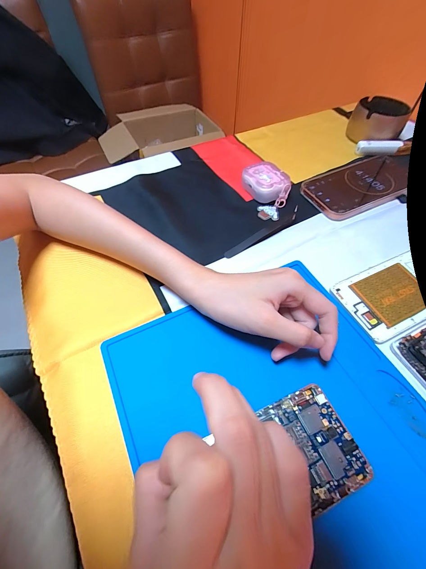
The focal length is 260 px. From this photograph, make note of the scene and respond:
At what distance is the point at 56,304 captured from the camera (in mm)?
272

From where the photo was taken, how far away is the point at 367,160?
40.3 centimetres

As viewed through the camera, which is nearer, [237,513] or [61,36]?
[237,513]

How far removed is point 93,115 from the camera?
1.083 metres

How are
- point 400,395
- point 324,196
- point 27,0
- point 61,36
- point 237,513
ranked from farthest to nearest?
point 61,36
point 27,0
point 324,196
point 400,395
point 237,513

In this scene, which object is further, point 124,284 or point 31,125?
point 31,125

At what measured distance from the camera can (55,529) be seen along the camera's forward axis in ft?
0.819

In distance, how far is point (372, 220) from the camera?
1.108 ft

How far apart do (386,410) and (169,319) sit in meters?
0.201

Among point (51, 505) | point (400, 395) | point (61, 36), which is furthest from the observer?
point (61, 36)

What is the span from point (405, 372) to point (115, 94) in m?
1.265

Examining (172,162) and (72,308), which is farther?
(172,162)

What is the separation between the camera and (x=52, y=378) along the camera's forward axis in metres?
0.230

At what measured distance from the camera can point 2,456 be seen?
0.717 ft

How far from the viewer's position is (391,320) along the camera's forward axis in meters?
0.251

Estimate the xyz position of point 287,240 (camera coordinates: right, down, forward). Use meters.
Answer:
(0.091, -0.053, 0.314)

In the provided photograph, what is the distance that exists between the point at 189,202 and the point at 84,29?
99.7 centimetres

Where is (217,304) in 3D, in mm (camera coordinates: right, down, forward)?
(4, 17, 211)

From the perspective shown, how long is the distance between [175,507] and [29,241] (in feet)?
1.080

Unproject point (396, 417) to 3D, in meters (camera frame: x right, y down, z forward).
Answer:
(0.146, 0.106, 0.204)

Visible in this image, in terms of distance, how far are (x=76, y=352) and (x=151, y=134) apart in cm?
98.2

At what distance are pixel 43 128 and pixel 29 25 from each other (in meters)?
0.305

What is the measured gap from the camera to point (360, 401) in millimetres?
211
